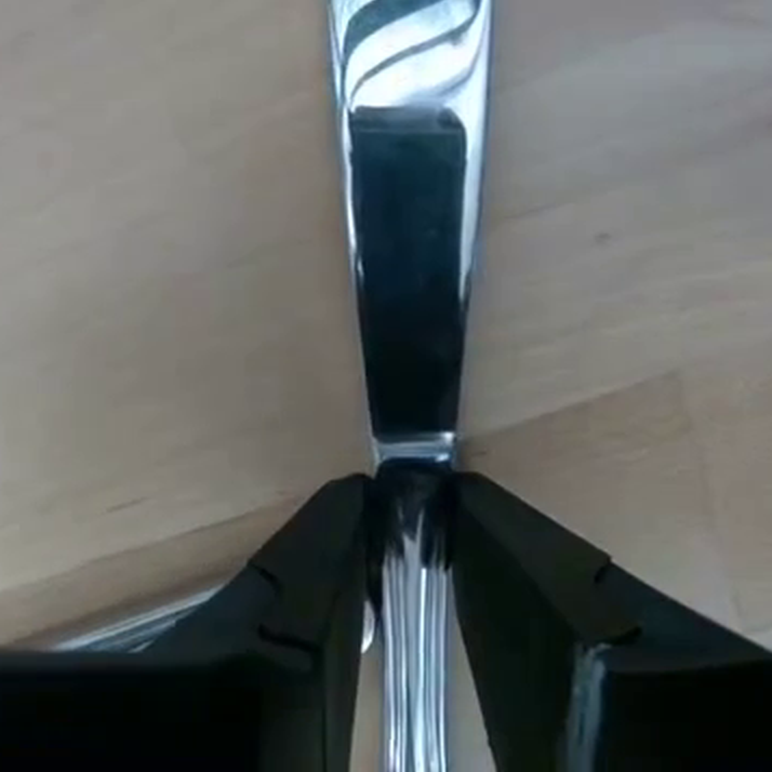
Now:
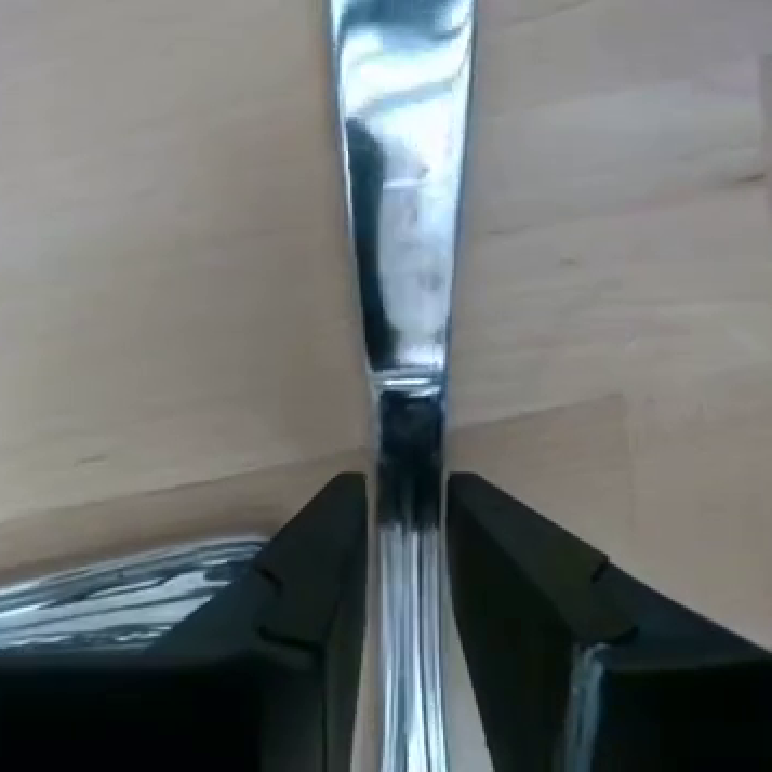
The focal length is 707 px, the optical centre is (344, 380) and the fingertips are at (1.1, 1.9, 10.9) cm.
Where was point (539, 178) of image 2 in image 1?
[558, 145]
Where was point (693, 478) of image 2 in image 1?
out of view
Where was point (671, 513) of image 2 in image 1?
[752, 499]
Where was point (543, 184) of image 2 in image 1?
[563, 151]
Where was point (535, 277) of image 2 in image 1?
[566, 256]
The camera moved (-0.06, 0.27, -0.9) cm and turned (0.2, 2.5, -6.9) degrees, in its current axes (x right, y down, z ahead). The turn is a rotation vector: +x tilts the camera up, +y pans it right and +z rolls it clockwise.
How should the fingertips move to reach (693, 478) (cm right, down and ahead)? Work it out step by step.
In image 1: out of view, so can't triangulate
Estimated depth ≈ 11.8 cm
Right of the camera = (x - centre x) * depth / focal length = (693 - 344) * 11.8 / 707 = 5.8 cm
Down from the camera = (y - centre y) * depth / focal length = (478 - 380) * 11.8 / 707 = 1.6 cm
From the fingertips = (right, down, depth) - fingertips = (5.8, 1.6, 11.8) - (1.1, 1.9, 10.9) = (4.7, -0.3, 0.9) cm
Would closing now pinch that exact spot? maybe
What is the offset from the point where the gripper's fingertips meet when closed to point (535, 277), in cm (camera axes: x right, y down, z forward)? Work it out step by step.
In image 1: (566, 256)
Lens distortion: small, but the parallax is too slight for a reliable depth
Estimated depth ≈ 11.0 cm
Right of the camera = (x - centre x) * depth / focal length = (535 - 344) * 11.0 / 707 = 3.0 cm
Down from the camera = (y - centre y) * depth / focal length = (277 - 380) * 11.0 / 707 = -1.6 cm
From the fingertips = (right, down, depth) - fingertips = (3.0, -1.6, 11.0) - (1.1, 1.9, 10.9) = (1.9, -3.5, 0.1) cm
Would closing now pinch that exact spot? no
